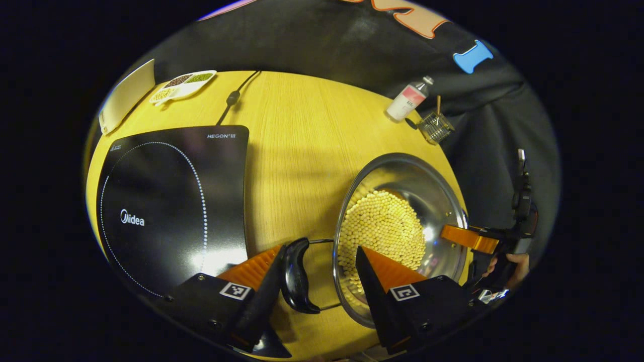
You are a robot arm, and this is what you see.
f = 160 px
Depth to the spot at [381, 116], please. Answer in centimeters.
Approximately 37.1 centimeters
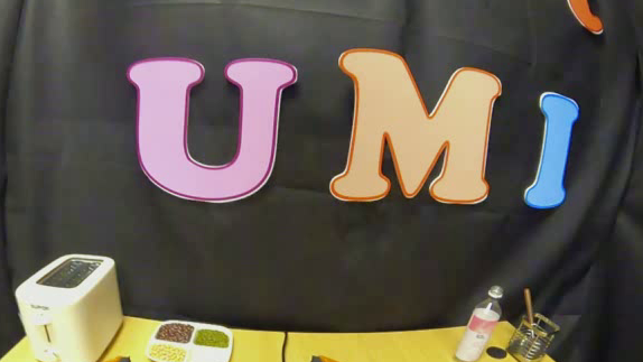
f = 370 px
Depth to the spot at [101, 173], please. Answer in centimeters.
Approximately 58.9 centimeters
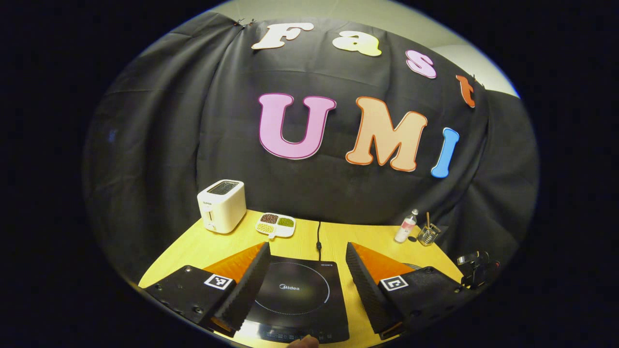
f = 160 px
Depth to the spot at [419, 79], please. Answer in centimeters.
Approximately 44.6 centimeters
